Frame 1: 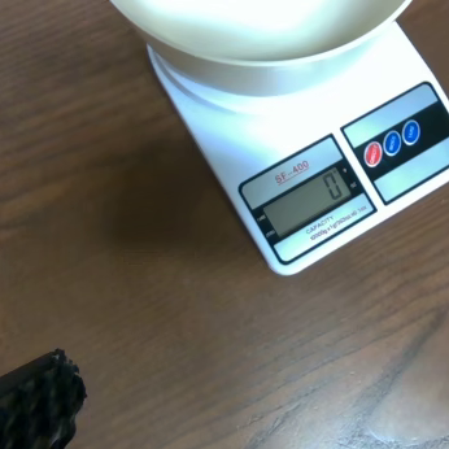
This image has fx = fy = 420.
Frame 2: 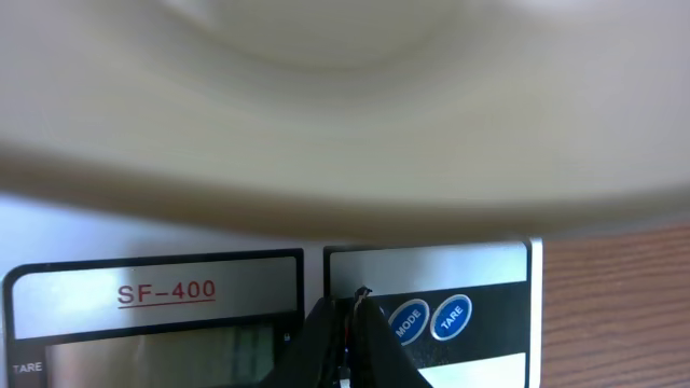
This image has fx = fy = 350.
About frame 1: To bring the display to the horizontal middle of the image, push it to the left.
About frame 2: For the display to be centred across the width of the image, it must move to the right.
